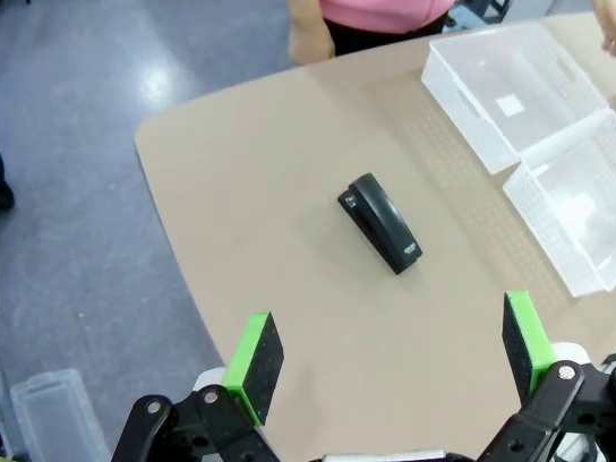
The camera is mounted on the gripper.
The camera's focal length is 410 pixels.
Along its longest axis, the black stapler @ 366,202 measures 11 cm.
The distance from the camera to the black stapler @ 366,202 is 45 cm.
